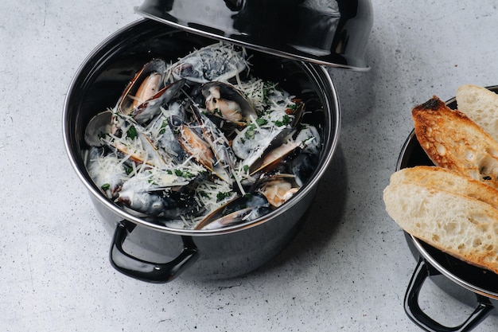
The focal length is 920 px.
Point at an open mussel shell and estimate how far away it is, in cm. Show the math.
Pixel: (236, 212)
Edges: (194, 228), (267, 201)
Size in the image = √((267 − 194)² + (228 − 201)²) = 78 px
Physical size ≈ 5.0 cm
Depth = focal length × physical size / size in the image = 920 × 5.0 / 78 = 59.0 cm
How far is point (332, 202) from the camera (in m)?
0.667
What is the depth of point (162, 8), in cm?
58.5
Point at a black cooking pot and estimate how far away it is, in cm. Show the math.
Pixel: (151, 232)
Edges: (115, 33), (256, 265)
Size in the image = √((256 − 115)² + (265 − 33)²) = 271 px
Physical size ≈ 17.8 cm
Depth = focal length × physical size / size in the image = 920 × 17.8 / 271 = 60.4 cm
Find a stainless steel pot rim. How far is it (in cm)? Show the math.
Pixel: (222, 231)
Edges: (64, 142), (332, 152)
Size in the image = √((332 − 64)² + (152 − 142)²) = 268 px
Physical size ≈ 16.9 cm
Depth = focal length × physical size / size in the image = 920 × 16.9 / 268 = 58.0 cm
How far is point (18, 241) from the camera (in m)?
0.658
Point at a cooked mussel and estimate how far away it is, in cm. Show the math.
Pixel: (210, 64)
Edges: (169, 72), (245, 57)
Size in the image = √((245 − 169)² + (72 − 57)²) = 77 px
Physical size ≈ 5.3 cm
Depth = focal length × physical size / size in the image = 920 × 5.3 / 77 = 63.3 cm
